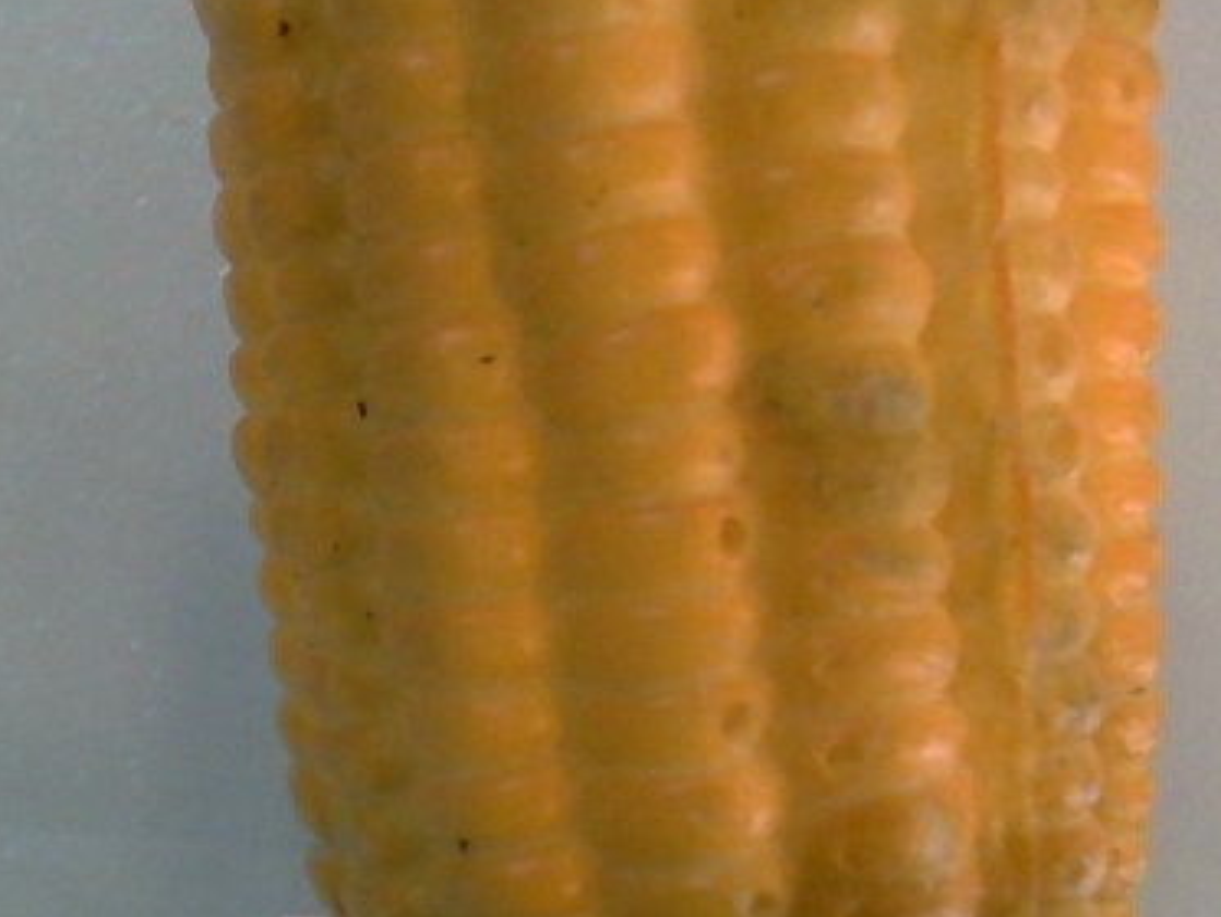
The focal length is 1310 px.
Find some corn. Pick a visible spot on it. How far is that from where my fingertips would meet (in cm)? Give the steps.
Where the fingertips would meet: pixel (705, 894), depth: about 10.0 cm
Corn: pixel (685, 162), depth: about 5.6 cm
Ahead = object depth - fingertip depth = 5.6 - 10.0 = -4.4 cm
Right of the fingertips: about -0.4 cm
Down from the fingertips: about -4.1 cm
Total distance = sqrt(ahead^2 + right^2 + down^2) = sqrt((-4.4)^2 + (-0.4)^2 + (-4.1)^2) = 6.0 cm
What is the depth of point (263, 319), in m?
0.063
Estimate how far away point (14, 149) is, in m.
0.105
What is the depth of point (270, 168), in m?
0.061
